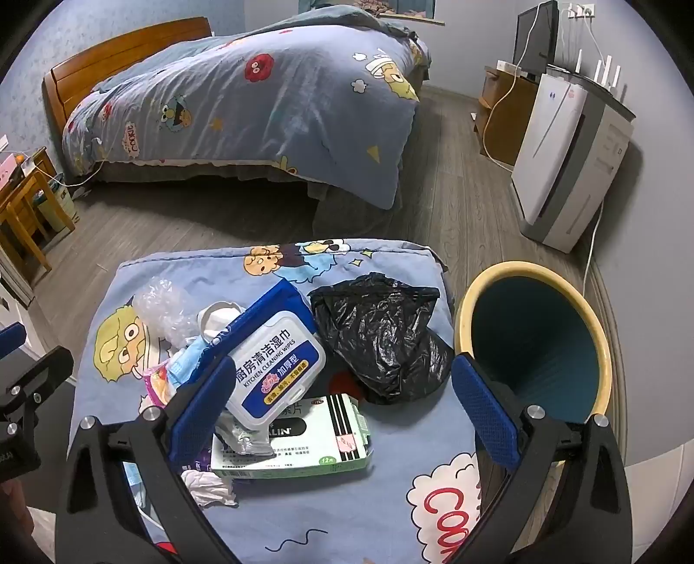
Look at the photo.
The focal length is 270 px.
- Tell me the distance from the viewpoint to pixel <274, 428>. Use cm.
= 19.8
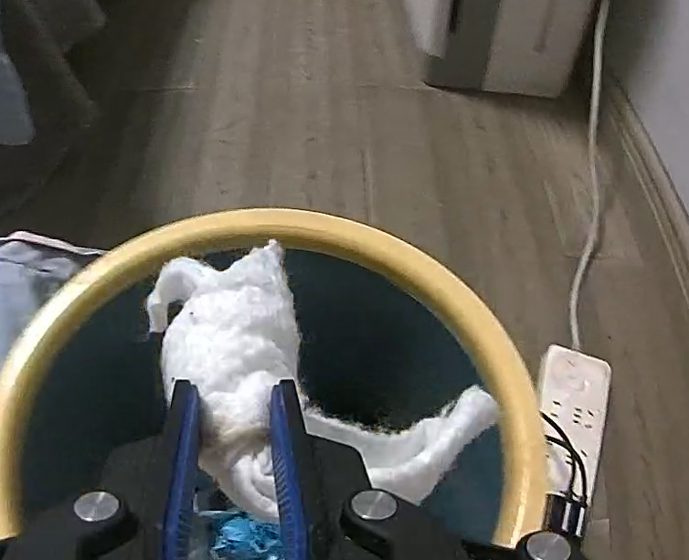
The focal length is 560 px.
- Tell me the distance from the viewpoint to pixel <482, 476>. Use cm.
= 26.5
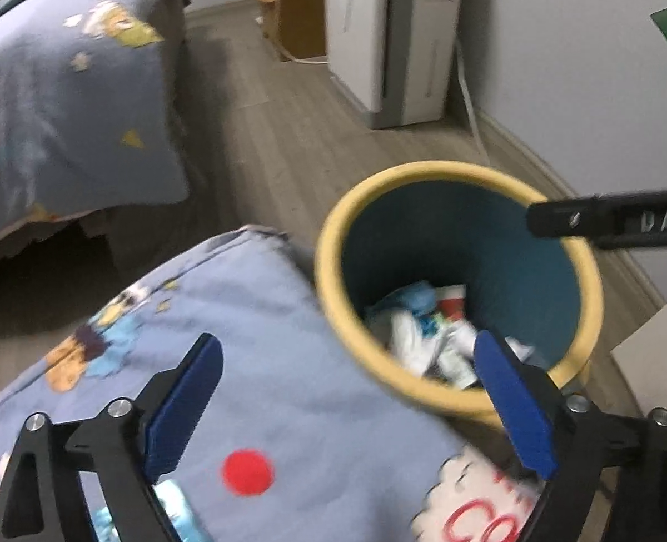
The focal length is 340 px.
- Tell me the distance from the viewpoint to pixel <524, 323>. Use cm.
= 36.4
